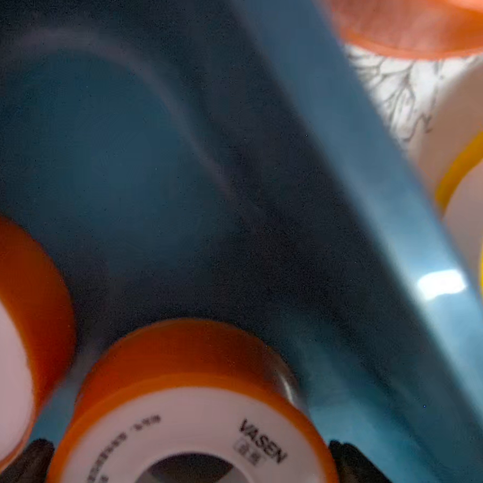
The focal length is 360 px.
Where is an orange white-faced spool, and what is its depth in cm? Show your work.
Location: (186, 426)
Edge pixels: (55, 452), (329, 452)
Apparent size = 329 − 55 = 274 px
Real size ≈ 5.9 cm
Distance from the camera = focal length × real size / apparent size = 360 × 5.9 / 274 = 7.8 cm
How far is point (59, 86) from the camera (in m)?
0.093
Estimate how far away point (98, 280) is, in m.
0.107
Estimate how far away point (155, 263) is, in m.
0.104
